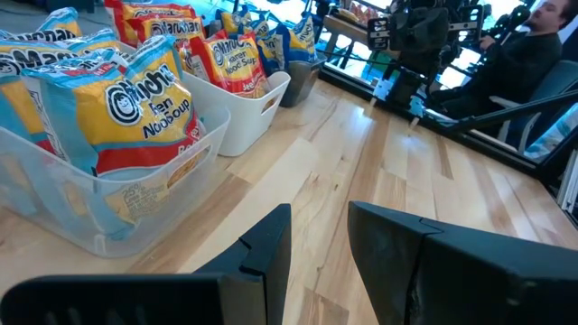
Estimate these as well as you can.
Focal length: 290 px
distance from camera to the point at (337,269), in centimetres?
about 25.8 cm

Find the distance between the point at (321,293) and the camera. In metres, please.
about 0.231 m

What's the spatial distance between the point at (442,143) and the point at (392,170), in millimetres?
about 266 mm

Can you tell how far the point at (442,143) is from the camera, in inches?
about 25.3 in

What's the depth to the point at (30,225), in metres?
about 0.202 m

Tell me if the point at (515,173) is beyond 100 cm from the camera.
no

